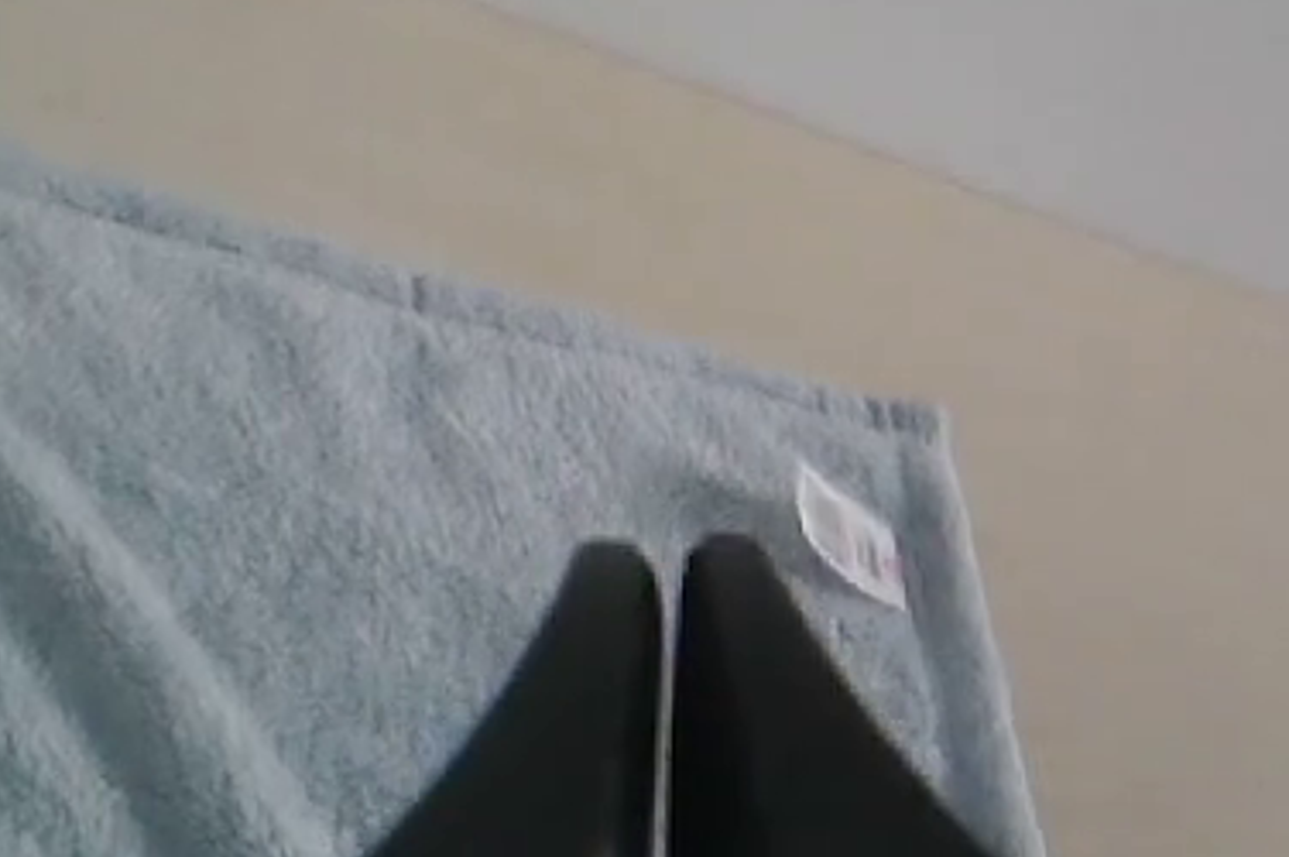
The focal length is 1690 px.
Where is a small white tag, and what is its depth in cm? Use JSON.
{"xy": [851, 533], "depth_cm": 51.2}
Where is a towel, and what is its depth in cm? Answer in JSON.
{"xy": [111, 553], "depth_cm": 40.4}
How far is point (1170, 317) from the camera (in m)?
0.711
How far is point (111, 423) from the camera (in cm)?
43.9
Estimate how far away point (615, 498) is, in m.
0.486
